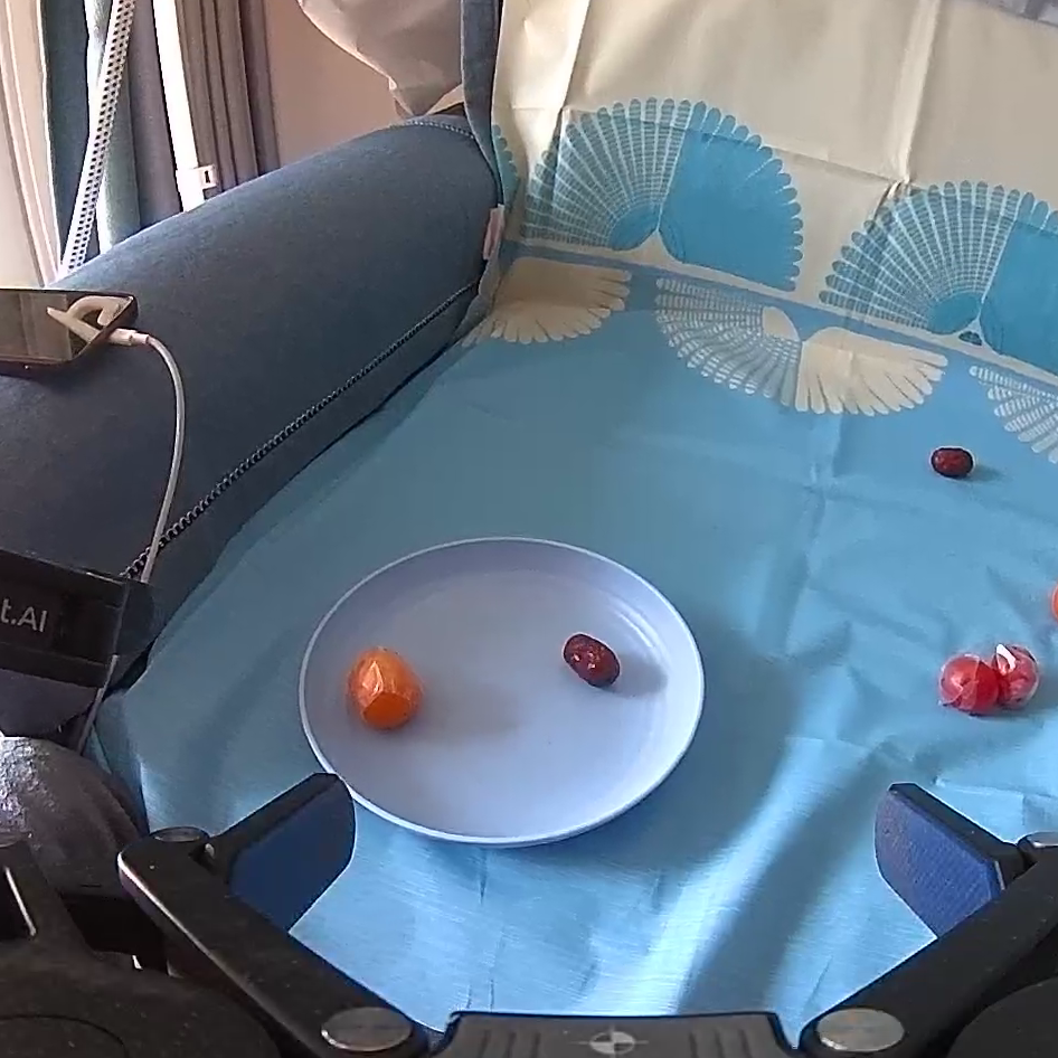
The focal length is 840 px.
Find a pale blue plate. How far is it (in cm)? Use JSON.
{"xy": [501, 802], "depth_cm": 36.9}
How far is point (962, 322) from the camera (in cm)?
68.5
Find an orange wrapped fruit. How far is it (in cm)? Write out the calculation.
Location: (386, 690)
Opposite edges: (355, 663), (412, 720)
Apparent size = √((412 − 355)² + (720 − 663)²) = 81 px
Physical size ≈ 3.9 cm
Distance = focal length × physical size ÷ apparent size = 840 × 3.9 ÷ 81 = 40.4 cm
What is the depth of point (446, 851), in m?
0.353
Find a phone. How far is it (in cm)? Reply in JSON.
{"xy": [13, 327], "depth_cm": 36.6}
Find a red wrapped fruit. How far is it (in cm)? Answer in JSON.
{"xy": [989, 681], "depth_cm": 41.9}
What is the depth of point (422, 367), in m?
0.687
